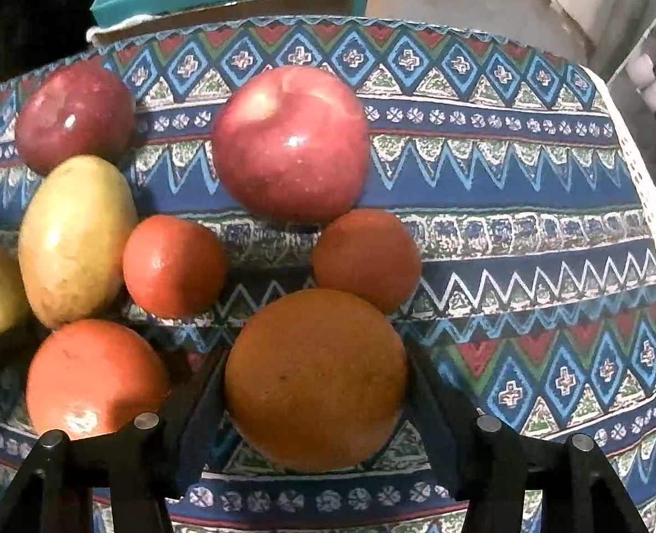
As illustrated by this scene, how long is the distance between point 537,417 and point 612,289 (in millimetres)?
91

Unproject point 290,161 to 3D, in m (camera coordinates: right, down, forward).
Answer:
(-0.013, -0.038, 0.120)

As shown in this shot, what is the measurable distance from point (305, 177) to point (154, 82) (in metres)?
0.151

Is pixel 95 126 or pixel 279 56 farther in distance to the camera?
pixel 279 56

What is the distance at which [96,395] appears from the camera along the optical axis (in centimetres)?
9.3

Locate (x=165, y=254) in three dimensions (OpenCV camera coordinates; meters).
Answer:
(-0.064, -0.005, 0.124)

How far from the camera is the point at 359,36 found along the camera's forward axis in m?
0.189

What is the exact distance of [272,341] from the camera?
0.097 meters

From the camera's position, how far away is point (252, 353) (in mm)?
97

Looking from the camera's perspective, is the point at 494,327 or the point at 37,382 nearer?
the point at 37,382

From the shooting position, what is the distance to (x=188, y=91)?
18.4cm

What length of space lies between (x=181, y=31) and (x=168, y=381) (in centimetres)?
22.5

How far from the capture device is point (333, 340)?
3.80 inches

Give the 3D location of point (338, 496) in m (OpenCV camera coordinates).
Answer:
(0.006, 0.104, 0.131)

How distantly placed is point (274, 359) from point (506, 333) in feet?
0.413

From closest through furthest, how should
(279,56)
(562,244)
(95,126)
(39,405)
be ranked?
1. (39,405)
2. (95,126)
3. (562,244)
4. (279,56)

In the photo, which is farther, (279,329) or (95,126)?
(95,126)

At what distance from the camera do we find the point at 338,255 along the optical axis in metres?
0.133

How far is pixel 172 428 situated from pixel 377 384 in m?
0.057

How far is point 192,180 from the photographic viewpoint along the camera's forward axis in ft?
0.581

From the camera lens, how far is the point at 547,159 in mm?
184

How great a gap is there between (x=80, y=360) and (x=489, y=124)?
0.251m

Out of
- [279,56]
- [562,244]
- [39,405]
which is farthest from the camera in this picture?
[279,56]
